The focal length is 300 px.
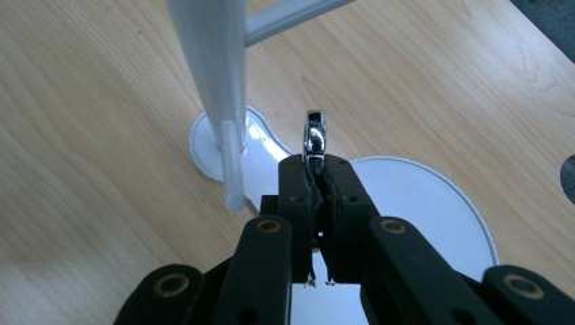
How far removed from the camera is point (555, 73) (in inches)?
10.58

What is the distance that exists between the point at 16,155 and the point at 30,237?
0.191 feet

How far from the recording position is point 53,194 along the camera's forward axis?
200 mm

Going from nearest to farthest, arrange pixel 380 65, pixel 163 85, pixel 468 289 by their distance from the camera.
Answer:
pixel 468 289 < pixel 163 85 < pixel 380 65

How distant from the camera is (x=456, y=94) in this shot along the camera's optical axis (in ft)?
0.83

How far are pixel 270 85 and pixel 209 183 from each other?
90 mm

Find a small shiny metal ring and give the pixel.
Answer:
(315,136)

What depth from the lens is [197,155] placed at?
204 millimetres

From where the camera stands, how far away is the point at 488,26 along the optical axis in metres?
0.27

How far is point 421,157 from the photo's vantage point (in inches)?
9.36

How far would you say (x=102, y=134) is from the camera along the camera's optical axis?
211mm

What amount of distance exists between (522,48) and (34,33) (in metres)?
0.41

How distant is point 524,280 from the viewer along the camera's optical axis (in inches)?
2.23

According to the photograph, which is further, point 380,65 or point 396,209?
point 380,65

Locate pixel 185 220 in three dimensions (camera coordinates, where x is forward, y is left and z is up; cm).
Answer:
(20.6, 7.1, -4.0)

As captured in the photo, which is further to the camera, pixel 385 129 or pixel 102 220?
pixel 385 129

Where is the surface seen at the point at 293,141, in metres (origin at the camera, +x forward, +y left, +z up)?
(0.227, -0.006, 0.017)

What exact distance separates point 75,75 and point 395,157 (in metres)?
0.25
